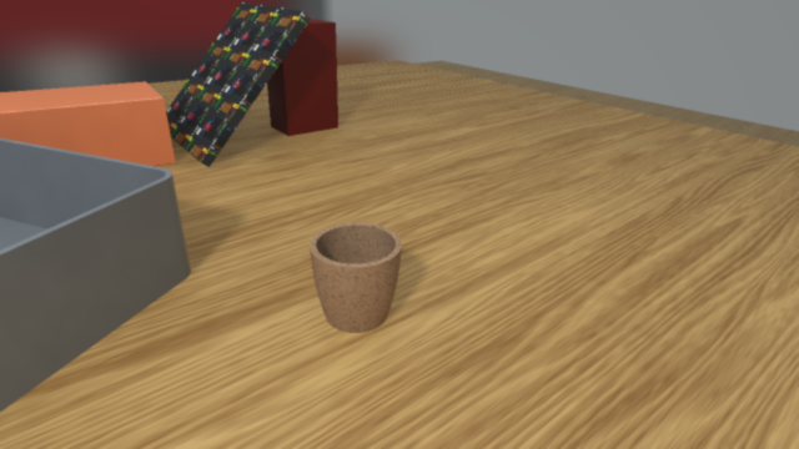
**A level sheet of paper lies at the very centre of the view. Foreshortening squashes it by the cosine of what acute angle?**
63°

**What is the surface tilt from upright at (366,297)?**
7°

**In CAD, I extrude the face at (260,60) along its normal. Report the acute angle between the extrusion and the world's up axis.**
48°

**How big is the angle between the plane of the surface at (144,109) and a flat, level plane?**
90°

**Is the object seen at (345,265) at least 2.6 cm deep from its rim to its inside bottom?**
yes

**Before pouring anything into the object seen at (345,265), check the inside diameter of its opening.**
4.0 cm

